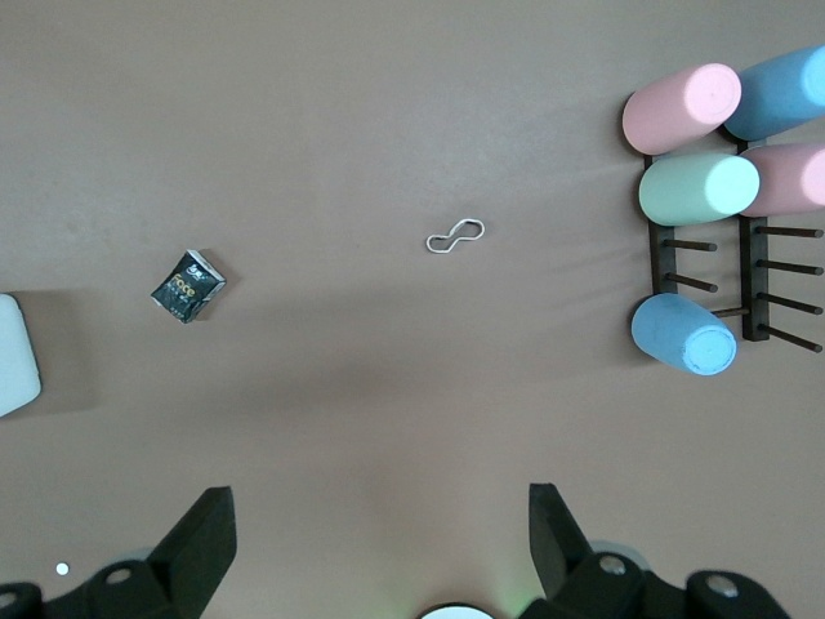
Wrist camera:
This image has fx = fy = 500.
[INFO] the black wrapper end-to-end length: 75 millimetres
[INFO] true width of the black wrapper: 52 millimetres
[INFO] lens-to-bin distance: 591 millimetres
